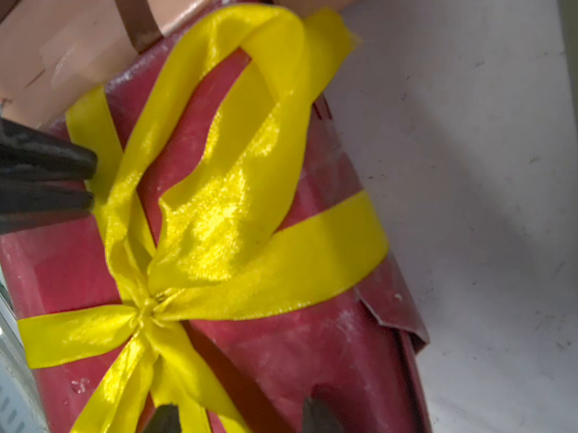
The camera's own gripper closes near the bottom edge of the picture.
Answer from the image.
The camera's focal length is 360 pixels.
What's the forward offset of the yellow ribbon @ [223, 269] from the fingertips along the tool axis?
1.9 cm.
To center the yellow ribbon @ [223, 269] on the gripper's axis, what sideways and vertical motion is required?
Left by 0.4 cm and up by 3.2 cm.
